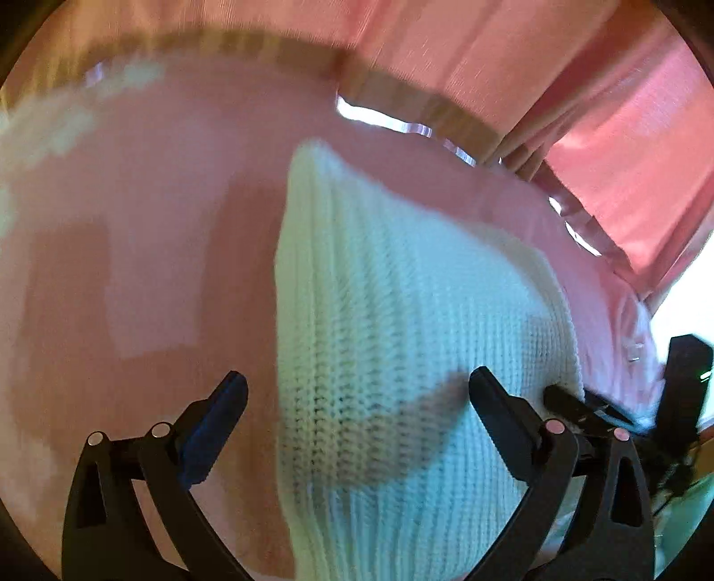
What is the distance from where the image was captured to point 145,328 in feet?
0.377

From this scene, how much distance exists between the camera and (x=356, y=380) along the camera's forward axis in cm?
9.4

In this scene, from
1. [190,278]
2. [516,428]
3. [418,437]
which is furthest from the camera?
[190,278]

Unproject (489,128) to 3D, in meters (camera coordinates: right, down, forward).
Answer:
(0.211, -0.266, 0.336)

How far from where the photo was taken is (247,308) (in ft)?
0.480

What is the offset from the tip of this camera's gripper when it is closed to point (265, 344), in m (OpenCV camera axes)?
(-0.049, -0.009, 0.011)

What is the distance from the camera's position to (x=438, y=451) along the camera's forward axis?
0.092 metres

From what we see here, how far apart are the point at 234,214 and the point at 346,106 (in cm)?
25.3

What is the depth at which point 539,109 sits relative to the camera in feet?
0.961

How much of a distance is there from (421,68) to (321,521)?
0.431 metres

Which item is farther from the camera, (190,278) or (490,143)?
(490,143)

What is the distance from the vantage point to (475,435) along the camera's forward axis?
10.0cm

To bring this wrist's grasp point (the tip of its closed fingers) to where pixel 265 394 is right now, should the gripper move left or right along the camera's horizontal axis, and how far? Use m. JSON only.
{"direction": "left", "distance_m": 0.046}

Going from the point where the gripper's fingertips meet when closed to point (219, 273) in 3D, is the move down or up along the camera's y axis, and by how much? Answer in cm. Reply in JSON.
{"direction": "up", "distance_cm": 4.8}

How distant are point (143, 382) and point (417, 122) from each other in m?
0.437

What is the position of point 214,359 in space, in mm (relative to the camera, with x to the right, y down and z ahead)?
(-73, 32, 126)

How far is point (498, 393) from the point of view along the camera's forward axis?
8.6 centimetres

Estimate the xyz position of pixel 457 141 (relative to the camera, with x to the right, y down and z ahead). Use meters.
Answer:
(0.165, -0.253, 0.373)

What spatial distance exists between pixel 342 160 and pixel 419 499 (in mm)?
263

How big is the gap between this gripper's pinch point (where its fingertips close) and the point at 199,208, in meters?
0.145

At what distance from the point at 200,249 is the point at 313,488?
0.144 m

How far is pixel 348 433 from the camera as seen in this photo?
87 millimetres

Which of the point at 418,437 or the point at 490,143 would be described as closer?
the point at 418,437

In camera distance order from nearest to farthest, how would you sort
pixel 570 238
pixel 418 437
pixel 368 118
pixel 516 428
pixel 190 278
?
pixel 516 428
pixel 418 437
pixel 190 278
pixel 368 118
pixel 570 238

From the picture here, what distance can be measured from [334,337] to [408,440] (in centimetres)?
4.8

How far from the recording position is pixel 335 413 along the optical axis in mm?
89

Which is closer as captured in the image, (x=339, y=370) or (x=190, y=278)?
(x=339, y=370)
